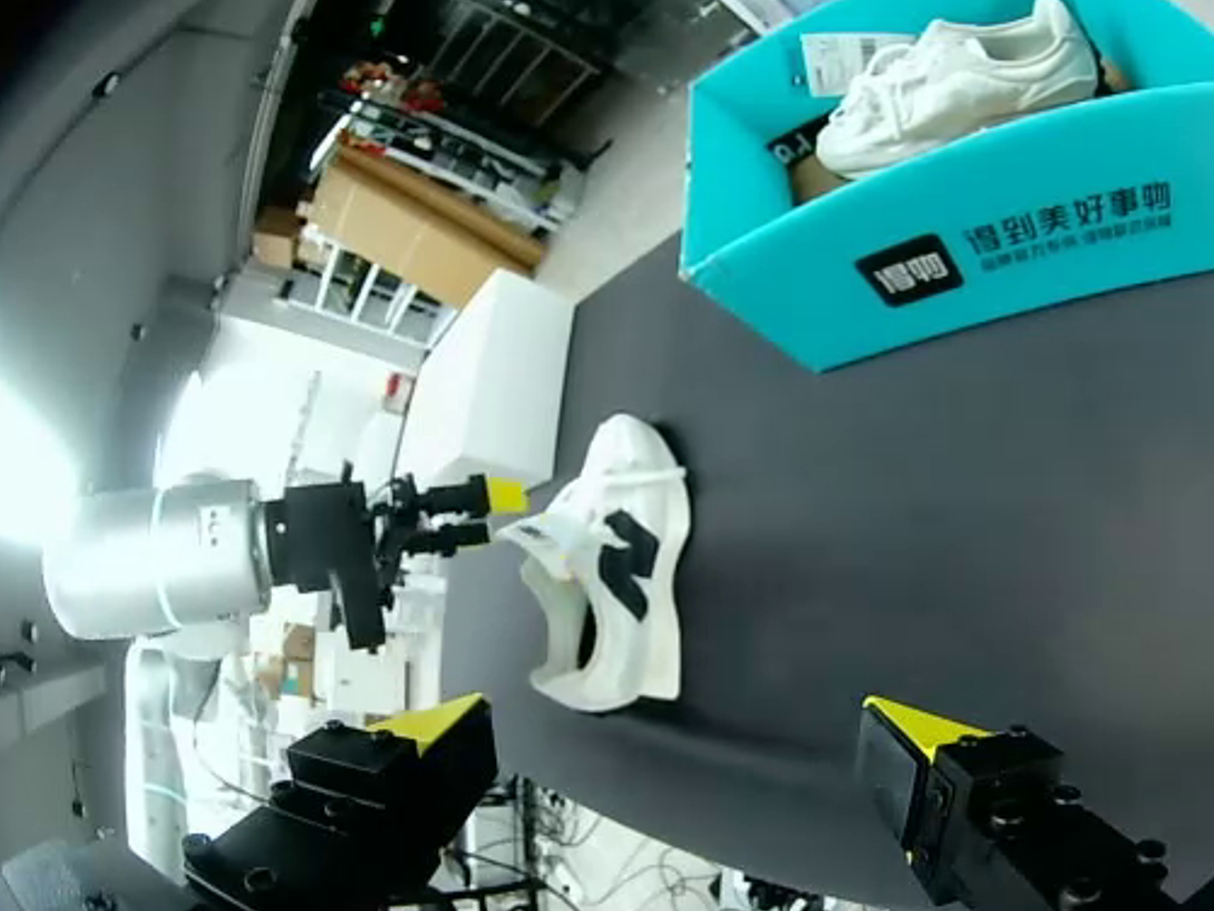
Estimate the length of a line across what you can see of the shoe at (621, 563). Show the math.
True size ≈ 13.9 cm
Edge pixels: (524, 563), (677, 563)
Apparent size = 677 - 524 = 153 px
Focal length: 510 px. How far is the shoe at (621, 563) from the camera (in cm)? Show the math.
Distance = focal length × true size / apparent size = 510 × 13.9 / 153 = 46.3 cm
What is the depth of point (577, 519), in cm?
43.5
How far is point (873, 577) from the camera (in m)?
0.34
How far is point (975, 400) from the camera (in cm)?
30.1
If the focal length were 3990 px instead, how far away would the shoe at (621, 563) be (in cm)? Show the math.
Distance = focal length × true size / apparent size = 3990 × 13.9 / 153 = 362.5 cm
